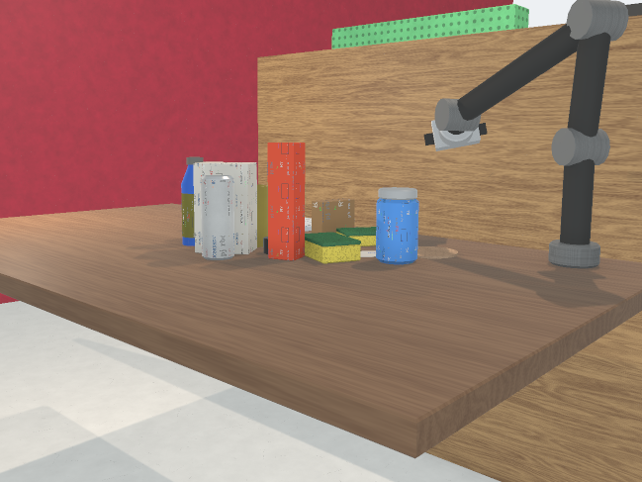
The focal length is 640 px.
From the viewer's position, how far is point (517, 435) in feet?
5.29

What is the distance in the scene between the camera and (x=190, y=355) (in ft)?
2.08

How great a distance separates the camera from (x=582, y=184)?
0.98 metres

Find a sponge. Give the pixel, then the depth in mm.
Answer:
(331, 247), 1012 mm

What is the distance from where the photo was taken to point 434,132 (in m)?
1.30

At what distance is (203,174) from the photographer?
42.34 inches

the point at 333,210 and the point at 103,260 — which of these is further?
the point at 333,210

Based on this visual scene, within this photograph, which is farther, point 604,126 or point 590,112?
point 604,126

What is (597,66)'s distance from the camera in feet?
3.07

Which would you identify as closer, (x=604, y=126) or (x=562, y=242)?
(x=562, y=242)

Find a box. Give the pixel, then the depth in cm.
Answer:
(332, 215), 122.7 cm

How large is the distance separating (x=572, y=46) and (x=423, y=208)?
31.26 inches

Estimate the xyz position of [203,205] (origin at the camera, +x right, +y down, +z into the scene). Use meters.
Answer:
(-0.188, -0.057, 1.026)

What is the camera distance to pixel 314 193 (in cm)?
198.3

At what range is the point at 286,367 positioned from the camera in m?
0.56

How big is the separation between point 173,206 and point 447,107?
0.95 meters

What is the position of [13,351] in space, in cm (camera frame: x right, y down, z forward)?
(-124.2, 44.6, 262.9)

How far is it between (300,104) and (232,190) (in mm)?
1007

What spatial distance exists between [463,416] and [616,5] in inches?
27.87

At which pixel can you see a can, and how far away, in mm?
(218, 217), 1021 mm
